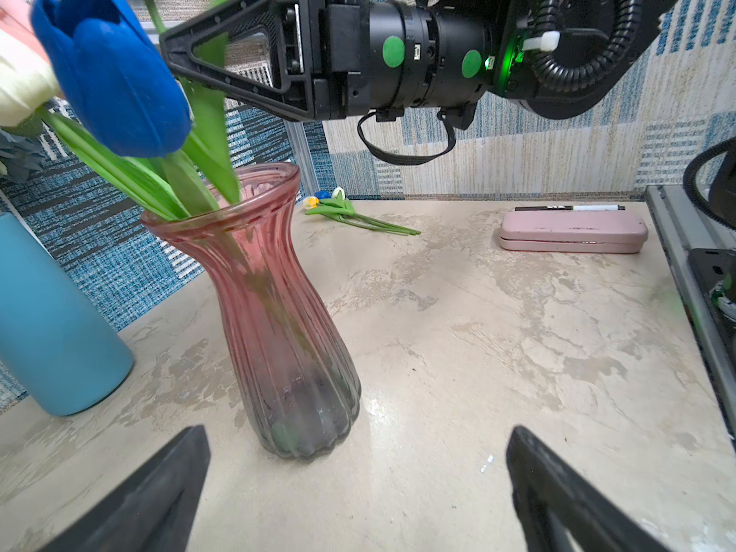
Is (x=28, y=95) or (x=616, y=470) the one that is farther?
(x=616, y=470)

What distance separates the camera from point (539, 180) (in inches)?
24.29

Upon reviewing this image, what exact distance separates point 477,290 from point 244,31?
1.154 feet

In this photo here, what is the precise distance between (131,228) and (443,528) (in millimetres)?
618

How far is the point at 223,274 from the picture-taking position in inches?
7.38

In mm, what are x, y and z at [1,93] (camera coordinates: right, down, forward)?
(-147, -69, 114)

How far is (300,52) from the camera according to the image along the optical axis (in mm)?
160

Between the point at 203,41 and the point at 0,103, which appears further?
the point at 203,41

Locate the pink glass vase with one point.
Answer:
(273, 305)

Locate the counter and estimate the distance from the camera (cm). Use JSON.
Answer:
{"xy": [478, 334], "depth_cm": 35.1}

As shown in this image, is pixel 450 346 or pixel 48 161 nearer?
pixel 450 346

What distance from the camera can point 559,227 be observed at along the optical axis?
1.455 feet

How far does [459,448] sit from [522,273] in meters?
0.249

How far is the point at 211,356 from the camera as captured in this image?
0.404 m

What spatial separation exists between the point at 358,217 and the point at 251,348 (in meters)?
0.486

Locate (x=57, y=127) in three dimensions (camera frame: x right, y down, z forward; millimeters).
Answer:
(-143, -64, 133)

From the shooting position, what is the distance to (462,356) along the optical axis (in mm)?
331

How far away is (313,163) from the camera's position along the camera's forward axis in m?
0.856

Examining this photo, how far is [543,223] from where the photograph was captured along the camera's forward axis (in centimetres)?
45.7
